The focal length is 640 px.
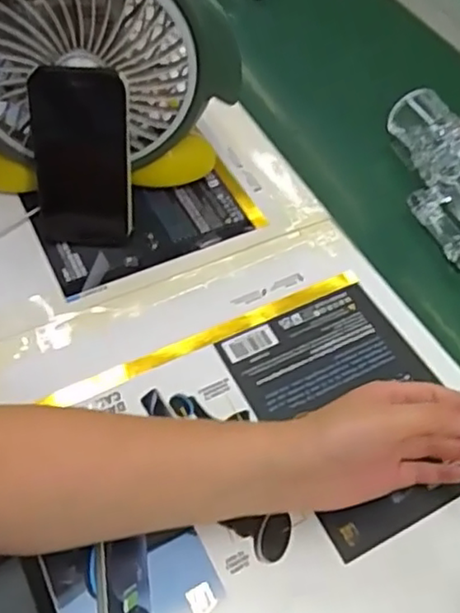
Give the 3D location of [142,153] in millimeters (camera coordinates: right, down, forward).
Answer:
(-79, -137, 560)

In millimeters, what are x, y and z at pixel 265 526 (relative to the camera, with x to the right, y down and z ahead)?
(22, 145, 431)

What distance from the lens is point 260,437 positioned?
39.5 cm

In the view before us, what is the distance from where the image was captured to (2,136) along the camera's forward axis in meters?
0.54

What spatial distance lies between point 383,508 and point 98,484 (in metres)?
0.20

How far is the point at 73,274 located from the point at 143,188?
0.366ft

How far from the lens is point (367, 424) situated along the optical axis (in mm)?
389

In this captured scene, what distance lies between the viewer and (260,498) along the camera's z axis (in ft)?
1.30

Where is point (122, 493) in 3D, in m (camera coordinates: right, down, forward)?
(-0.065, 0.111, 0.382)

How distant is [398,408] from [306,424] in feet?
0.19

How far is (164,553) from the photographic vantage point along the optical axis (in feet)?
1.37

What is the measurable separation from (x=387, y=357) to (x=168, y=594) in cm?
24.2

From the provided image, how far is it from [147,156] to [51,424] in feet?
0.90

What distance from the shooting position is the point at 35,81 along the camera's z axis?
1.509ft

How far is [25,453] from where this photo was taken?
37.5 cm

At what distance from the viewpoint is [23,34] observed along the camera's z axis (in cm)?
48.2

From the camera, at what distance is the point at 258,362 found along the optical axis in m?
0.50

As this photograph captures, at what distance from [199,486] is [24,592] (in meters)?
0.26
